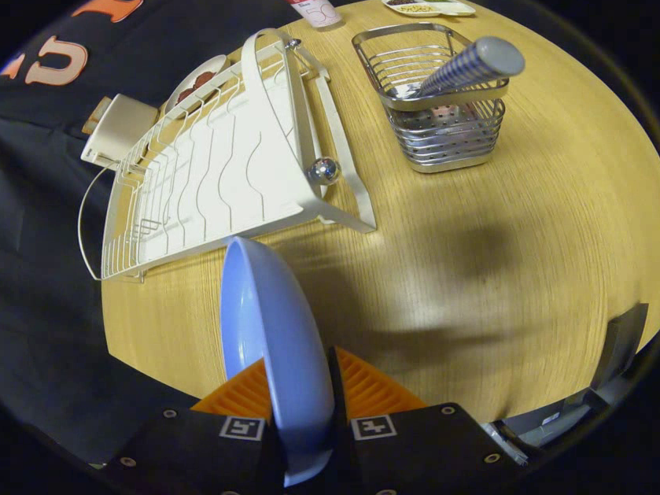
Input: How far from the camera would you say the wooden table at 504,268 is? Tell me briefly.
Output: The depth of the wooden table at 504,268 is 0.161 metres.
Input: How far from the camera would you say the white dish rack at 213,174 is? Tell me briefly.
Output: The depth of the white dish rack at 213,174 is 0.302 metres.
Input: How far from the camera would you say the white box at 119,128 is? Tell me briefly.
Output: The depth of the white box at 119,128 is 0.363 metres.
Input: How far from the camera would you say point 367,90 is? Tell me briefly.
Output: The depth of point 367,90 is 0.233 metres.
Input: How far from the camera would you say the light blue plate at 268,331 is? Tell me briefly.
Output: The depth of the light blue plate at 268,331 is 0.093 metres.
